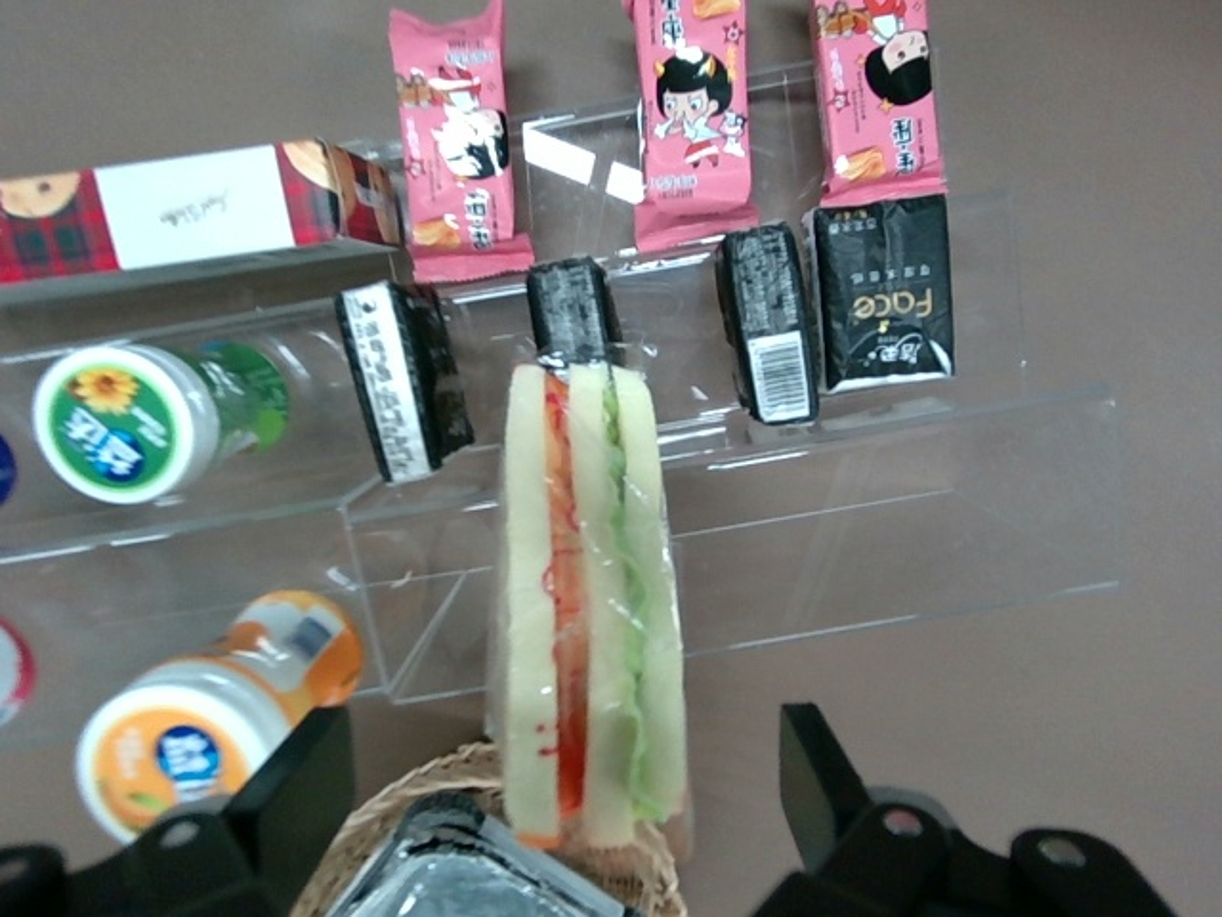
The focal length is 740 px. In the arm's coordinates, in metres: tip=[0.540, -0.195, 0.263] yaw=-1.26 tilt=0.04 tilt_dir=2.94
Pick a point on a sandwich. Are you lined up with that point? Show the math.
Sandwich: at (583, 593)
Where the gripper would land: (588, 624)
Offset right in the image ≈ -0.002 m
Offset up in the image ≈ 0.006 m
Image right, in the arm's axes = (cos(yaw), sin(yaw)) = (cos(-1.26), sin(-1.26)) = (0.306, -0.952)
Image up, in the arm's axes = (-sin(yaw), cos(yaw)) = (0.952, 0.306)
Move = offset right × image right + offset up × image up = -0.002 × (0.306, -0.952) + 0.006 × (0.952, 0.306) = (0.005, 0.004) m
Goal = tip + move = (0.540, -0.195) + (0.005, 0.004) = (0.545, -0.191) m
Distance to move = √(0.005² + 0.004²) = 0.006 m
Lined up (within 0.02 m)? 0.006 < 0.02, so yes
